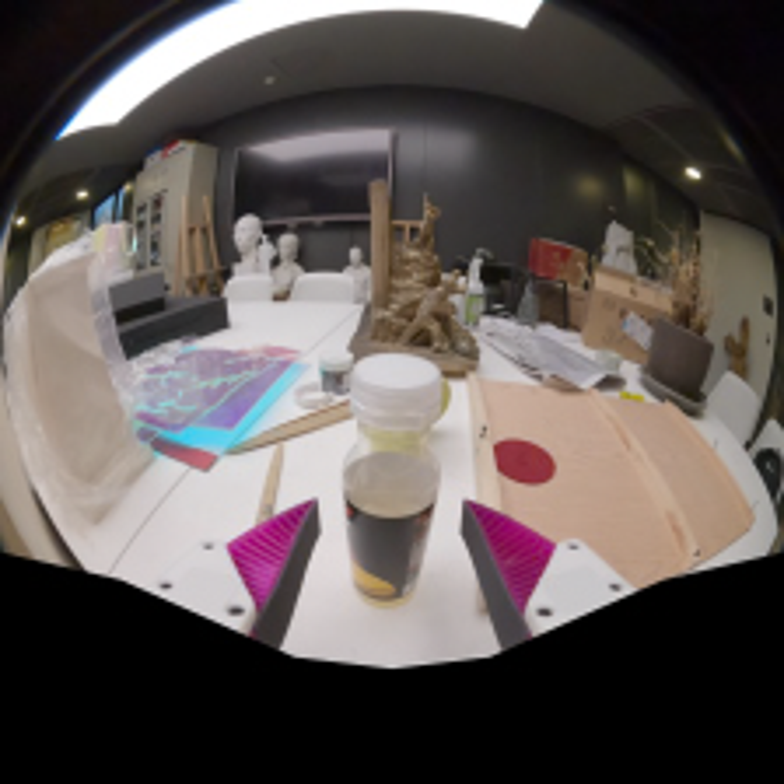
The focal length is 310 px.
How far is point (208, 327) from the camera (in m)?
0.791
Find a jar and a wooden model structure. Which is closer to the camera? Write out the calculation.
Jar: pixel (390, 474), depth ≈ 13.5 cm
Wooden model structure: pixel (411, 313), depth ≈ 66.0 cm
Depths: 13.5 < 66.0
Closer: jar
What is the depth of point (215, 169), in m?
2.041
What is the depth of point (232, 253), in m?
2.454
